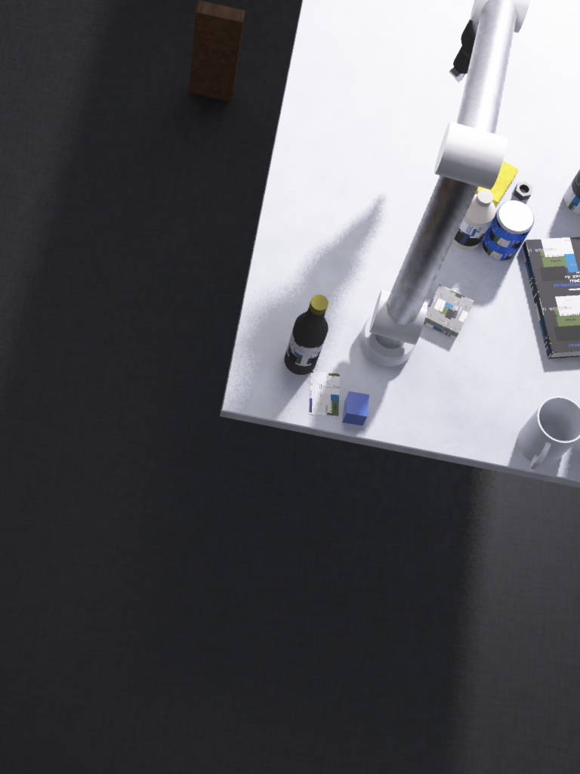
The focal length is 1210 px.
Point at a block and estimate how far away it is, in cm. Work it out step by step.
Pixel: (356, 408)
Edge pixels: (353, 423), (358, 393)
Apparent span = sqrt((358 - 353)^2 + (423 - 393)^2) = 30 px
Real span ≈ 5.5 cm
Distance from the camera = focal length * real span / apparent span = 1210 * 5.5 / 30 = 221.8 cm
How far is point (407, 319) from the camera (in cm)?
212.7
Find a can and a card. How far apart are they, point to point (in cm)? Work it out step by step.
Can: at (507, 230), depth ≈ 228.2 cm
Card: at (324, 394), depth ≈ 221.2 cm
Gap across the image ≈ 46.6 cm
Depth gap = 228.2 - 221.2 = 7.0 cm
Total distance = sqrt(gap across the image^2 + depth gap^2) = sqrt(46.6^2 + 7.0^2) = 47.1 cm
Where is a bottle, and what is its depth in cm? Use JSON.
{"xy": [476, 221], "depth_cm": 228.7}
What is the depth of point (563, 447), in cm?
213.5
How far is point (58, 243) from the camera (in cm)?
331.9
